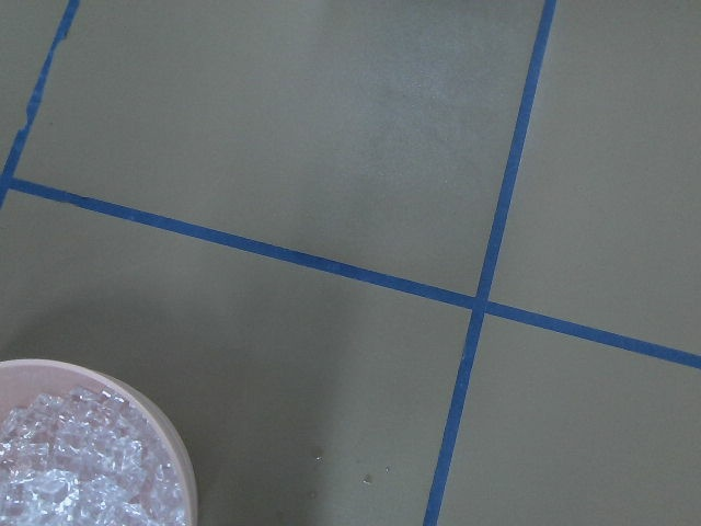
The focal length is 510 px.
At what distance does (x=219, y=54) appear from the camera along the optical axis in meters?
0.438

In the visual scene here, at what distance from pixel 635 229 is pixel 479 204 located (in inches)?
5.13

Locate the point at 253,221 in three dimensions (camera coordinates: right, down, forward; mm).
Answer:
(-81, -32, 416)

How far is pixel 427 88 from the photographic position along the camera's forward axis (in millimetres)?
435

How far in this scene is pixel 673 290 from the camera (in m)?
0.409

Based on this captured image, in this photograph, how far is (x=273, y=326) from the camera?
0.403 meters

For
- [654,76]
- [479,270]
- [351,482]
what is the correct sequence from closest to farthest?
[351,482] < [479,270] < [654,76]

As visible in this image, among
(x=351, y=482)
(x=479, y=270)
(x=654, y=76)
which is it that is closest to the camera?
(x=351, y=482)

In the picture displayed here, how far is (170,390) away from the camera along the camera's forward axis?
1.295 ft

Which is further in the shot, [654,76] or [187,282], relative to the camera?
[654,76]

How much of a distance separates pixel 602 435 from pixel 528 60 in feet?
1.035

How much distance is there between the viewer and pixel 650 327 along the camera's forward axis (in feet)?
1.328

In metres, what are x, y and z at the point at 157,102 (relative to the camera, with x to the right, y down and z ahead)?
(-0.166, -0.135, 0.431)

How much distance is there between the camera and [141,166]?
0.422 metres

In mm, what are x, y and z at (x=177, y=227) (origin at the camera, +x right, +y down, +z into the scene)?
(-142, -28, 414)

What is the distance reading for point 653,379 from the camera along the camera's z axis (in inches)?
15.69

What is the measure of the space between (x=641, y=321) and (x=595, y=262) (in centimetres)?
5.9

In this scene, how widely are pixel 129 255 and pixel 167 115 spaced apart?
12.3 cm

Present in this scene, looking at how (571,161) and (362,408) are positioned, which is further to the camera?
(571,161)

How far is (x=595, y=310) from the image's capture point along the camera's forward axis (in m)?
0.406

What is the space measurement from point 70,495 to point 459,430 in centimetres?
27.9

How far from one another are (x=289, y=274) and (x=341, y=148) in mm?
115

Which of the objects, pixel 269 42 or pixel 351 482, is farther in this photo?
pixel 269 42
